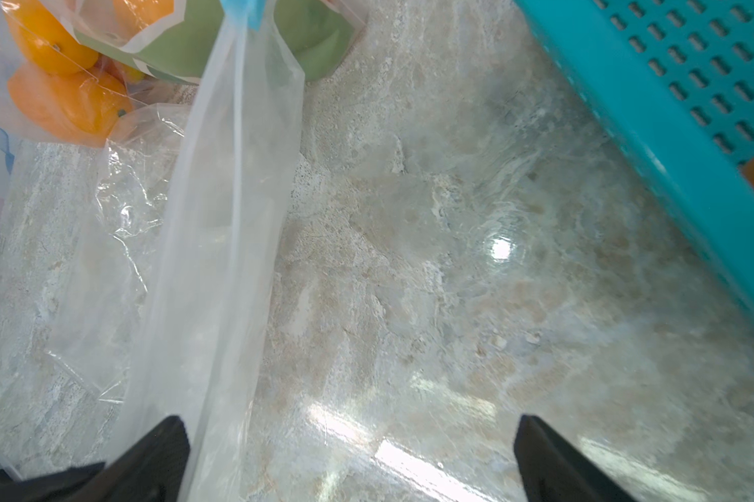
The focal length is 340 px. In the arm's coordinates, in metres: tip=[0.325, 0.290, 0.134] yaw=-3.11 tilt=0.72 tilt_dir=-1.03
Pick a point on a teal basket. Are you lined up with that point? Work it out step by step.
Teal basket: pixel (703, 35)
Going straight down, the gripper lands at: (438, 359)
Gap right in the image ≈ 0.136 m
Gap up in the image ≈ 0.156 m
Image right, in the arm's axes = (cos(yaw), sin(yaw)) = (cos(-3.11), sin(-3.11)) = (-1.000, -0.032)
Image up, in the arm's axes = (-sin(yaw), cos(yaw)) = (0.032, -1.000)
Move = gap right × image right + gap up × image up = 0.136 × (-1.000, -0.032) + 0.156 × (0.032, -1.000) = (-0.131, -0.160) m
Target = tip + move = (0.325, 0.290) + (-0.131, -0.160) = (0.194, 0.130) m
Length of the move = √((-0.131)² + (-0.160)²) = 0.207 m
Lined up (within 0.02 m)? 0.207 ≥ 0.02, so no
